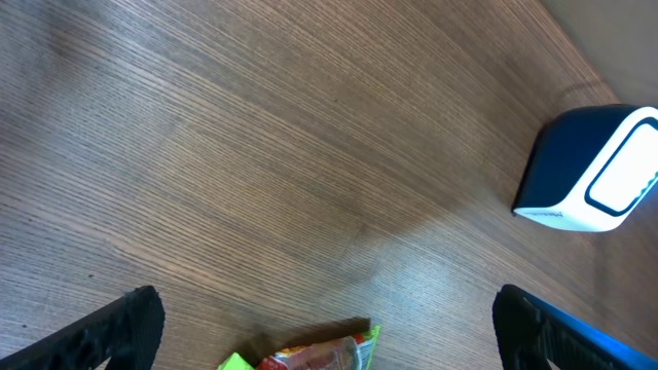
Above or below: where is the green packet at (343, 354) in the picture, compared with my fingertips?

below

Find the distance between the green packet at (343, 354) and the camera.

27.1 cm

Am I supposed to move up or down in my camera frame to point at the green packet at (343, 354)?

down

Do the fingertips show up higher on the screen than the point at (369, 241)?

no

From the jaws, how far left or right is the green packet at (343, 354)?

right 1.2 cm

